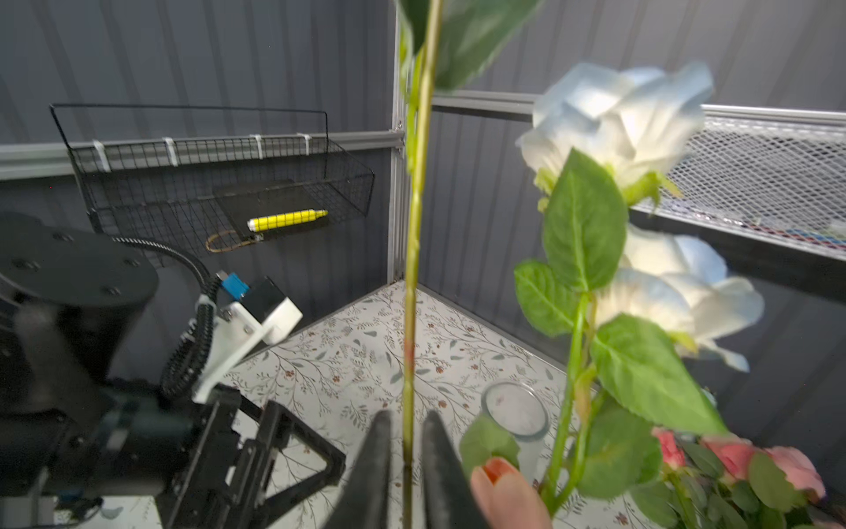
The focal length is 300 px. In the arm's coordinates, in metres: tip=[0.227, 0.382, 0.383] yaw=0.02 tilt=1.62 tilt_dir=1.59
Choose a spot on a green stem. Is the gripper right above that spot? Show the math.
Green stem: pixel (574, 366)
Spot straight below the gripper: (404, 427)
Error right in the picture ≈ 0.085 m
Error up in the picture ≈ 0.045 m
Picture right, in the arm's axes = (cos(yaw), sin(yaw)) = (cos(0.02), sin(0.02)) = (1.000, 0.020)
Picture up, in the arm's axes = (-sin(yaw), cos(yaw)) = (-0.020, 1.000)
Move = error right × picture right + error up × picture up = 0.085 × (1.000, 0.020) + 0.045 × (-0.020, 1.000) = (0.084, 0.047) m
Target = tip + move = (0.227, 0.382) + (0.084, 0.047) = (0.311, 0.429) m
Length of the move = √(0.084² + 0.047²) = 0.096 m
Lined up (within 0.02 m)? 0.096 ≥ 0.02, so no
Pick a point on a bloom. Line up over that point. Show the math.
Bloom: pixel (630, 116)
Spot straight below the gripper: (404, 427)
Error right in the picture ≈ 0.089 m
Error up in the picture ≈ 0.066 m
Picture right, in the arm's axes = (cos(yaw), sin(yaw)) = (cos(0.02), sin(0.02)) = (1.000, 0.020)
Picture up, in the arm's axes = (-sin(yaw), cos(yaw)) = (-0.020, 1.000)
Move = error right × picture right + error up × picture up = 0.089 × (1.000, 0.020) + 0.066 × (-0.020, 1.000) = (0.088, 0.068) m
Target = tip + move = (0.227, 0.382) + (0.088, 0.068) = (0.315, 0.450) m
Length of the move = √(0.088² + 0.068²) = 0.111 m
Lined up before the move (within 0.02 m)? 0.111 ≥ 0.02, so no
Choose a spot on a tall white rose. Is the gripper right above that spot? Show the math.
Tall white rose: pixel (671, 285)
Spot straight below the gripper: (404, 427)
Error right in the picture ≈ 0.112 m
Error up in the picture ≈ 0.043 m
Picture right, in the arm's axes = (cos(yaw), sin(yaw)) = (cos(0.02), sin(0.02)) = (1.000, 0.020)
Picture up, in the arm's axes = (-sin(yaw), cos(yaw)) = (-0.020, 1.000)
Move = error right × picture right + error up × picture up = 0.112 × (1.000, 0.020) + 0.043 × (-0.020, 1.000) = (0.111, 0.045) m
Target = tip + move = (0.227, 0.382) + (0.111, 0.045) = (0.338, 0.427) m
Length of the move = √(0.111² + 0.045²) = 0.120 m
Lined up (within 0.02 m)? 0.120 ≥ 0.02, so no
